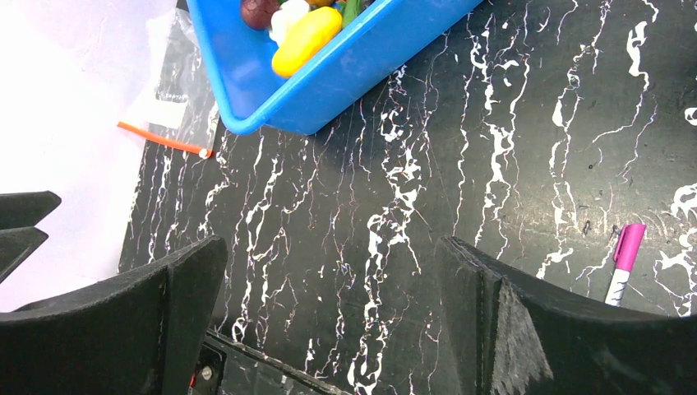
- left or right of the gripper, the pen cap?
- right
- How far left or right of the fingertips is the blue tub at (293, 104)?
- left: 2.0 inches
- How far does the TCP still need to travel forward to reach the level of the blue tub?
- 10.4 inches
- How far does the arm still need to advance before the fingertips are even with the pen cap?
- 3.3 inches
